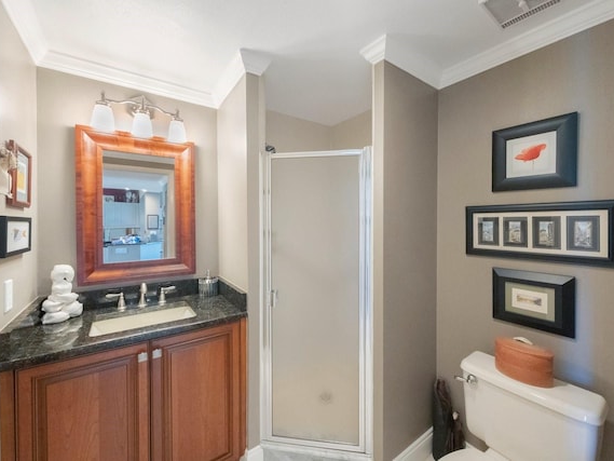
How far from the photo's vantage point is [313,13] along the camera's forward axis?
1195mm

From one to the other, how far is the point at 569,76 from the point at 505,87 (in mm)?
257

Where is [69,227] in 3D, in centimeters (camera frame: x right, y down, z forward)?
(-142, -2, 159)

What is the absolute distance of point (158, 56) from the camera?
1.53m

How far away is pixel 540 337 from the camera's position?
1.30 m

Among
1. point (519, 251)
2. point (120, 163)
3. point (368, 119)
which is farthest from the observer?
point (368, 119)

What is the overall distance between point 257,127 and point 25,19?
111 cm

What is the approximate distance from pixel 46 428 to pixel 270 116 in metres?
2.24

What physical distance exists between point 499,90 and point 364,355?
67.7 inches

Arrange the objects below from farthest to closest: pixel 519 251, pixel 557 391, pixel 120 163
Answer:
pixel 120 163
pixel 519 251
pixel 557 391

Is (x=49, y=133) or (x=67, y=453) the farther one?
(x=49, y=133)

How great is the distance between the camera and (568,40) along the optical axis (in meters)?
1.19

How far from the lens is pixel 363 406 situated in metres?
1.60

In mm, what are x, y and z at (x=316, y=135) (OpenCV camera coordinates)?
(99, -919, 2500)

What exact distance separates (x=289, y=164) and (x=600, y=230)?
1.56 meters

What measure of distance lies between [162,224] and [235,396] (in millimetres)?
1211

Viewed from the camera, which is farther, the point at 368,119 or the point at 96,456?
the point at 368,119

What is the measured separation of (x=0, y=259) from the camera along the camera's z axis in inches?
42.7

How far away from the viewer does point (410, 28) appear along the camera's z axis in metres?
1.29

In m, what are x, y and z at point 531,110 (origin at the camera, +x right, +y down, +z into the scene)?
(1.16, -0.62, 1.30)

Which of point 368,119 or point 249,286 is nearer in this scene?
point 249,286

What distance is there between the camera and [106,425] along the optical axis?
1196 millimetres

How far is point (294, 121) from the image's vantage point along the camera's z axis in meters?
2.34
